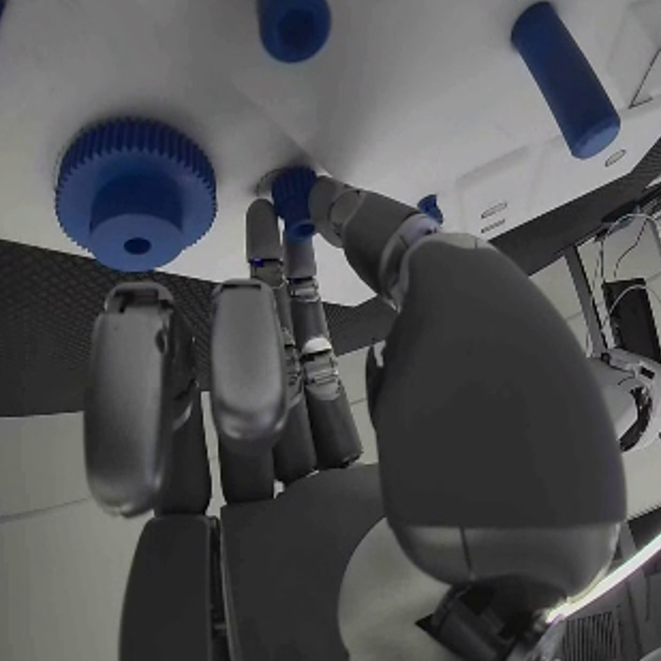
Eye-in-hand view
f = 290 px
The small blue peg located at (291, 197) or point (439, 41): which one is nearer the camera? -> point (439, 41)
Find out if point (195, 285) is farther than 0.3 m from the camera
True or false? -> false
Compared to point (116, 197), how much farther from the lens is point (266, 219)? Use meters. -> 0.043 m
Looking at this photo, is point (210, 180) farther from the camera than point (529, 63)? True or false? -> true
